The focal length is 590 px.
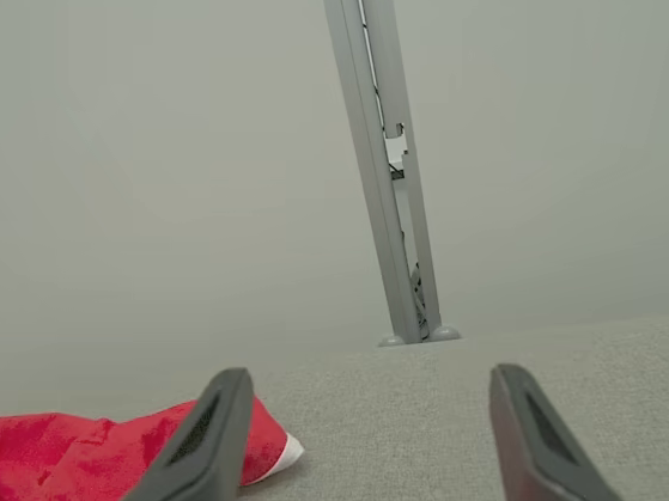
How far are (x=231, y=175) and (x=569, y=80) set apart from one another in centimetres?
39.5

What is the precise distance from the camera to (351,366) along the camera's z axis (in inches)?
17.42

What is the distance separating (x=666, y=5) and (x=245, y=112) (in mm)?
457

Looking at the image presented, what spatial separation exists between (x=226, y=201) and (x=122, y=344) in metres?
0.26

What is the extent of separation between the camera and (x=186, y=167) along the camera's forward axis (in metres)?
0.73

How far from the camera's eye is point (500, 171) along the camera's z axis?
2.259ft

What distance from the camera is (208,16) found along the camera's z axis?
68.6 centimetres

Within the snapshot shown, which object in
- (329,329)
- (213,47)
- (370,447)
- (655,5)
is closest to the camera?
(370,447)

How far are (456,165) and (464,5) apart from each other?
16.5 centimetres

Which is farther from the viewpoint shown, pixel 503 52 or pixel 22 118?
pixel 22 118

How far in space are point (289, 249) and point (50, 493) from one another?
483 mm

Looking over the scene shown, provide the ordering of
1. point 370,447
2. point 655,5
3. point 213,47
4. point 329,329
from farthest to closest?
point 329,329, point 213,47, point 655,5, point 370,447

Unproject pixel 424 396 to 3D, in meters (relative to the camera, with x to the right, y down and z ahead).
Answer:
(0.058, 0.095, 0.371)

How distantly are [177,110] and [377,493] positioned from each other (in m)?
0.56

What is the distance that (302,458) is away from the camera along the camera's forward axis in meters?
0.33

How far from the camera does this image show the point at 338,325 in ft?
2.52

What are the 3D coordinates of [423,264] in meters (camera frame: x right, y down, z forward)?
(0.111, 0.018, 0.736)

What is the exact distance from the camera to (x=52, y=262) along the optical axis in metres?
0.80

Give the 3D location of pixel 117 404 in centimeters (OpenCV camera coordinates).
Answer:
(-17.3, 12.3, 46.5)

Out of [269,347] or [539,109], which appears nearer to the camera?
[539,109]

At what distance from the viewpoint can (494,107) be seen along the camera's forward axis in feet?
2.20

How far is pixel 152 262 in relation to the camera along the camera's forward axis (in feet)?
2.54

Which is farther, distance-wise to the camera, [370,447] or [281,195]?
[281,195]
